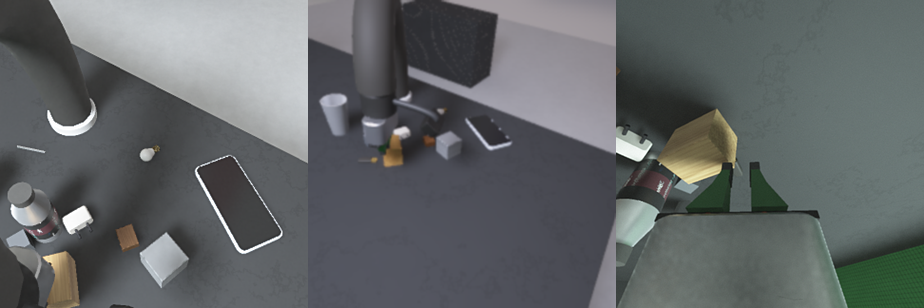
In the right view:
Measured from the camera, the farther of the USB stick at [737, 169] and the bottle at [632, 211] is the USB stick.
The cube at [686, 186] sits 208 mm from the camera.
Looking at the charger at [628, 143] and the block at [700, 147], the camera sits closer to the block.
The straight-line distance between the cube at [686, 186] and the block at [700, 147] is 112 mm.
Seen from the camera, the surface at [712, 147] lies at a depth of 131 mm.
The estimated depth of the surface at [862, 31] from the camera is 134 mm.
